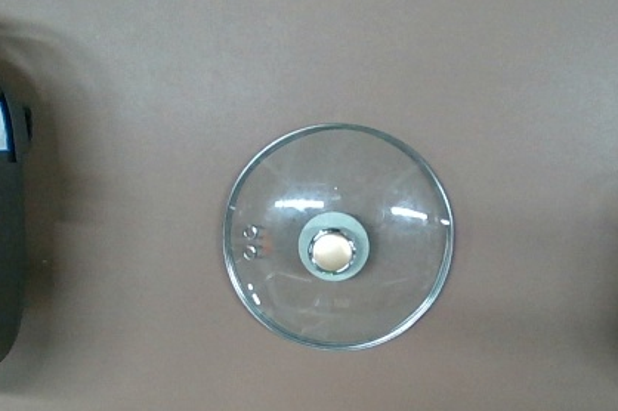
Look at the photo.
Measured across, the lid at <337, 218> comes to 24.2 cm.
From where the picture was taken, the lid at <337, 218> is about 56.9 cm away.
